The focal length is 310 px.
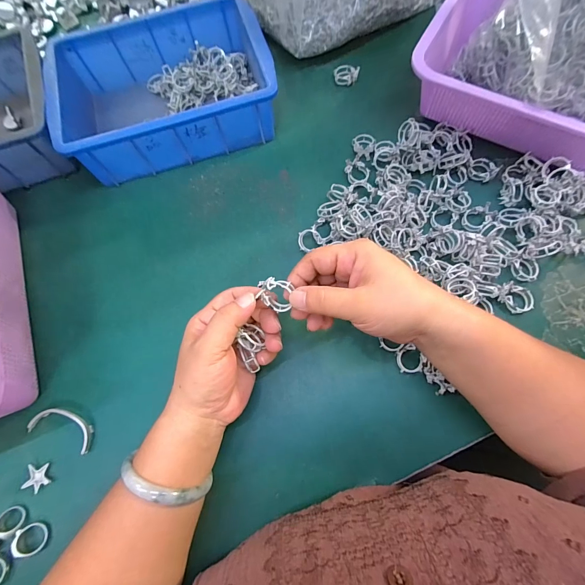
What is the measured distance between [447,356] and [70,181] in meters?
0.465

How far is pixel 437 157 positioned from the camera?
358 millimetres

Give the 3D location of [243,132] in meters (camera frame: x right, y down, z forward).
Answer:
(-0.057, -0.188, 0.371)

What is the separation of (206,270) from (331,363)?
0.557ft

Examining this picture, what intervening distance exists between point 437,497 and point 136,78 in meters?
0.573

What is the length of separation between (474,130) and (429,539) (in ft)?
1.313

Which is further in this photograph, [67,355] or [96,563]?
[67,355]

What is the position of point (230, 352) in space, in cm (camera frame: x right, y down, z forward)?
(-4.5, 4.4, 23.3)

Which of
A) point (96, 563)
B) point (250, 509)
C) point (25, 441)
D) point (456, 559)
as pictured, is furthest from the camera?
point (25, 441)

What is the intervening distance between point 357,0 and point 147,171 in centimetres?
32.4

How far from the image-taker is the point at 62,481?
286 millimetres

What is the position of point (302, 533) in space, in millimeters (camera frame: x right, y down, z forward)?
(7, 155, 199)

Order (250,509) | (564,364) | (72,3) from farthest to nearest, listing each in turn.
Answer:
(72,3), (250,509), (564,364)

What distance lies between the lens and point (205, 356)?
0.220m

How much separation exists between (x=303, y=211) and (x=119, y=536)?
0.328 meters

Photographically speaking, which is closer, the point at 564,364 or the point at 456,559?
the point at 456,559

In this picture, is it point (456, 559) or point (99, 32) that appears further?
point (99, 32)

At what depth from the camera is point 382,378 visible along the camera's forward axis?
299 millimetres

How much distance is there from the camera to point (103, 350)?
0.326m

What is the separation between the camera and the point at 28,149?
1.156 feet

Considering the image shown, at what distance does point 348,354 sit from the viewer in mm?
307

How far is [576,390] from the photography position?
0.708ft

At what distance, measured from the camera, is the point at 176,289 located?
0.344m
